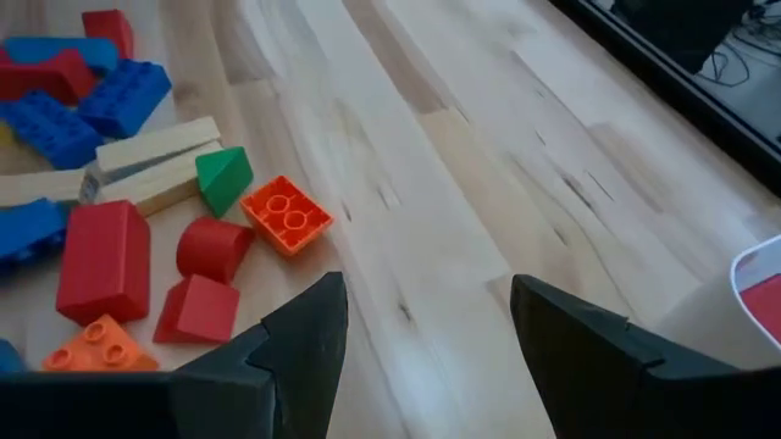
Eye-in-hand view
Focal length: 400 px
1. With image x growing to the right, if the target is the orange block at (288, 218) and the gripper is at the red block at (104, 276), is the error (target x minus gripper x) negative or positive?
[A] positive [B] negative
A
2. From the camera's view, does putting your hand on the right side of the orange block at (288, 218) and pushing move the orange block at (288, 218) toward the blue brick at (120, 104)?
[A] yes [B] no
A
3. In a per-half count of items, which half's total, right or left, does the blue brick at (120, 104) not add to?
[A] right [B] left
A
4. Scanning the photo bottom row first and moving up, which gets encountered earlier, the orange block at (288, 218) or the blue brick at (120, 104)?
[A] the blue brick [B] the orange block
B
